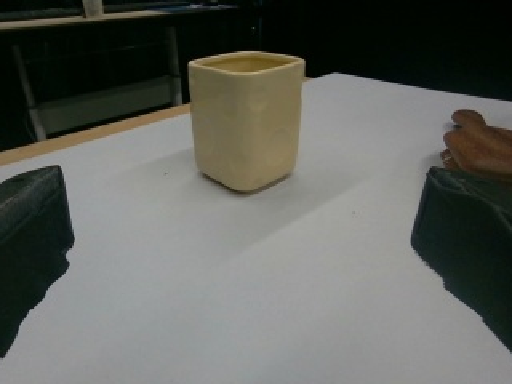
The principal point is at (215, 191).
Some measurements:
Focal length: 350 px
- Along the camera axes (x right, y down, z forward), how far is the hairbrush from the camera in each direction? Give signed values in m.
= (0.227, -0.031, 0.278)
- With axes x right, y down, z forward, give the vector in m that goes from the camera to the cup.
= (0.025, -0.056, 0.276)
